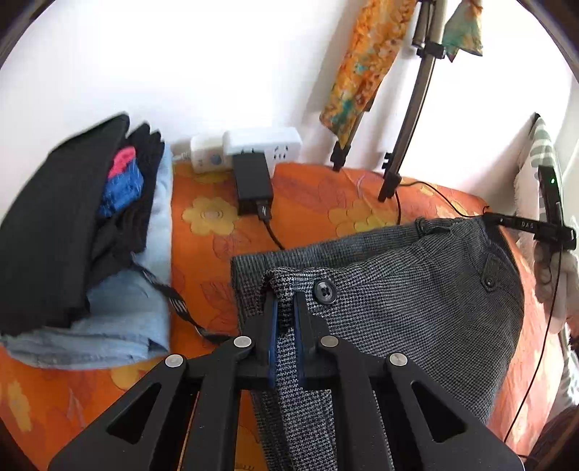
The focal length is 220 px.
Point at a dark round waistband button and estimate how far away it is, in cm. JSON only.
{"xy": [325, 291], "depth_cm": 13.8}
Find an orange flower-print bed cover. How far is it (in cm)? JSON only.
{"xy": [308, 203], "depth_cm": 28.0}
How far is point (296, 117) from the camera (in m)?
0.282
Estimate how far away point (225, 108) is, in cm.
24.7
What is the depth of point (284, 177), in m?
0.308
